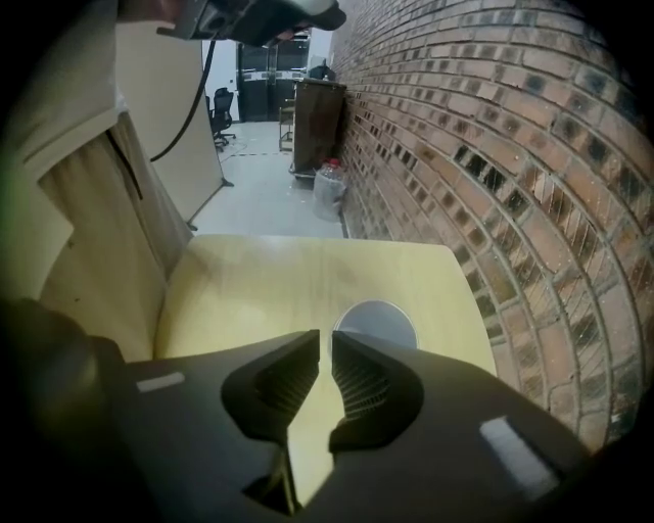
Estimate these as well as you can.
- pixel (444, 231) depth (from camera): 14.5in
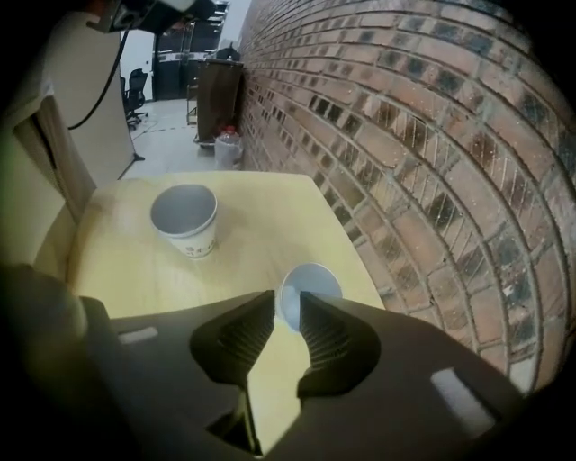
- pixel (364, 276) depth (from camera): 10.7in
